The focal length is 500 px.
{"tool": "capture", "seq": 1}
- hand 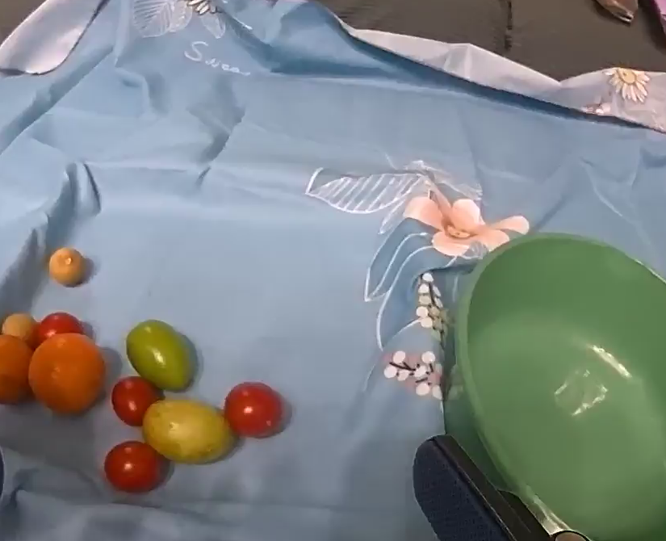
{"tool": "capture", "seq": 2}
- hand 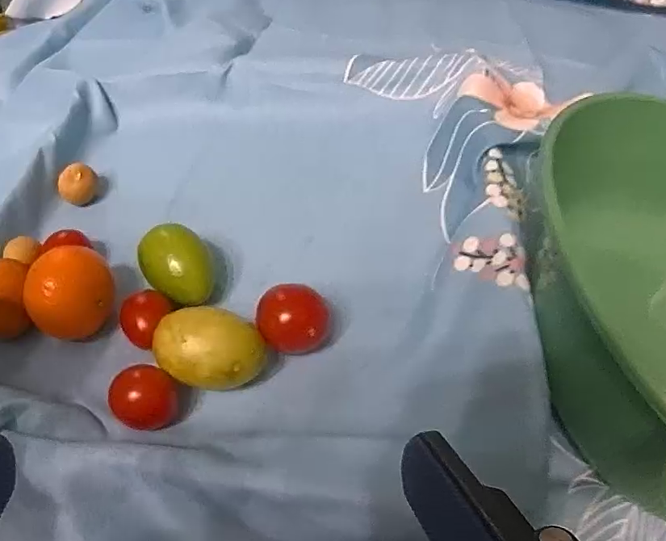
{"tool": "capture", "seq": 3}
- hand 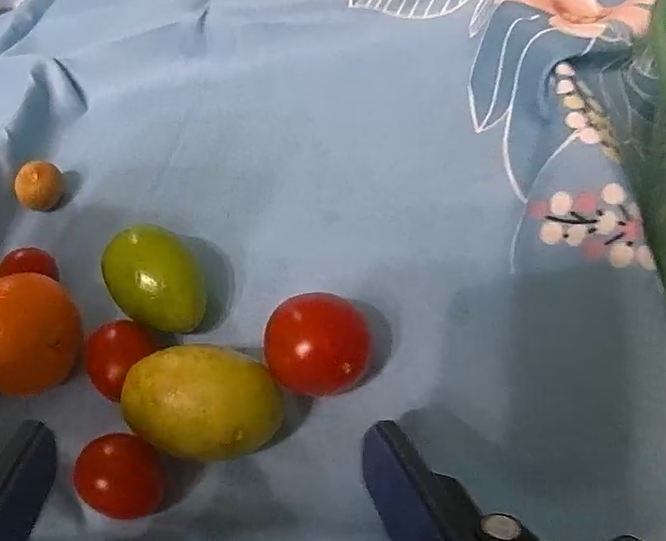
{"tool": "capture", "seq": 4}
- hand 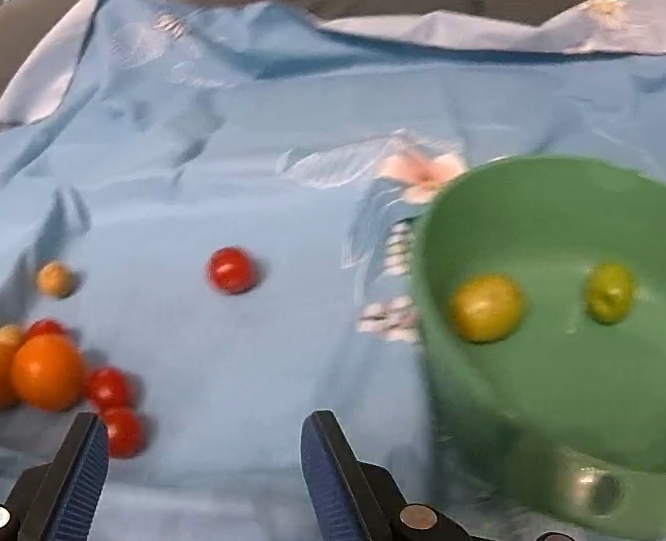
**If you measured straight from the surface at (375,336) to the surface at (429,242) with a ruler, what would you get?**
around 54 mm

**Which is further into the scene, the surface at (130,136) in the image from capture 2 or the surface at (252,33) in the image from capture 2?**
the surface at (252,33) in the image from capture 2

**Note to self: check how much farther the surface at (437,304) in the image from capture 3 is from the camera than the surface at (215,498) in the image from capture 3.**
around 27 mm

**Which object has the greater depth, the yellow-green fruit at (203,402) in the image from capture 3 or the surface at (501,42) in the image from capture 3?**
the surface at (501,42) in the image from capture 3

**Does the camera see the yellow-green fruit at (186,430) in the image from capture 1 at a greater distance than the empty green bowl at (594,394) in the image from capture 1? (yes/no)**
no

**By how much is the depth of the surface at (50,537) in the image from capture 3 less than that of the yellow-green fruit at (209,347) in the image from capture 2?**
65 mm

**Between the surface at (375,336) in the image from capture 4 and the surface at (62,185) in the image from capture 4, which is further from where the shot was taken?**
the surface at (62,185) in the image from capture 4

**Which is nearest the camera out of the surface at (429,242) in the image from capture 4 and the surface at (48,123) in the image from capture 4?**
the surface at (429,242) in the image from capture 4

